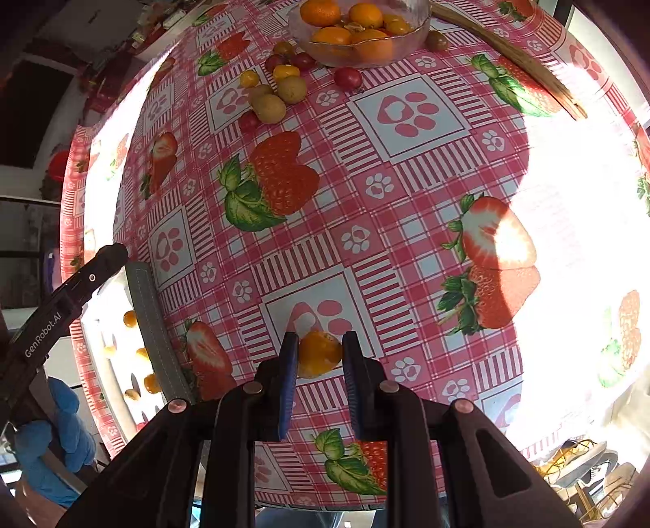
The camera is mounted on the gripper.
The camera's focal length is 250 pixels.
**Estimate the camera's range to the small orange-yellow fruit at x=319, y=352.
A) 77 mm
B) 122 mm**
B

**Which of the two, the spot at x=362, y=128 or the spot at x=185, y=329, is further from the camera?
A) the spot at x=185, y=329
B) the spot at x=362, y=128**
A

**Measure how much further back the spot at x=165, y=281 is relative to the strawberry-print tablecloth at x=406, y=195.
A) 37 mm
B) 19 mm
C) 73 mm**
C

